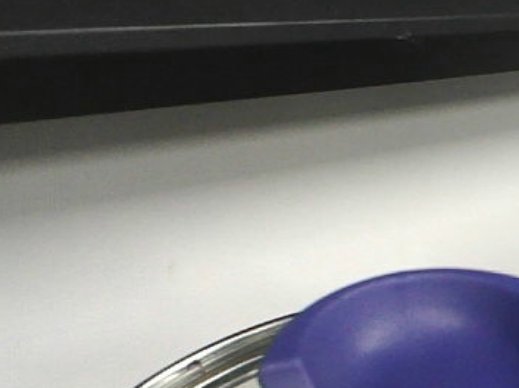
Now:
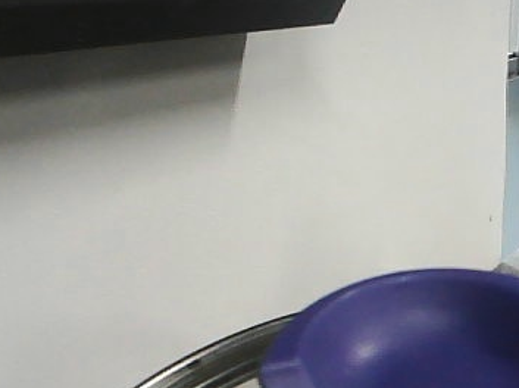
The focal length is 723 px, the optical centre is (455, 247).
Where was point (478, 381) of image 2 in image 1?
moved
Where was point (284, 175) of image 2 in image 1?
out of view
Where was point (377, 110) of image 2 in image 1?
out of view
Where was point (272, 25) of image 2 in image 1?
out of view
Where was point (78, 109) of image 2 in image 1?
out of view
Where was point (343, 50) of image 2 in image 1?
out of view
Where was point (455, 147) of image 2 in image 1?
out of view
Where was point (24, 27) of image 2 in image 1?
out of view
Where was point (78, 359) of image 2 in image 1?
out of view
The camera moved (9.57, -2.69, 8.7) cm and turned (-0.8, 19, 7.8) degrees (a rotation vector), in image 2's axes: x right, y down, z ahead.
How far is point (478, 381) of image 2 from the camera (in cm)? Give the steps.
In image 1: it moved, so can't triangulate
Depth by eye ≈ 12.1 cm
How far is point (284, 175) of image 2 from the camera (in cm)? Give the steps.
In image 1: out of view, so can't triangulate
Depth by eye ≈ 47.7 cm
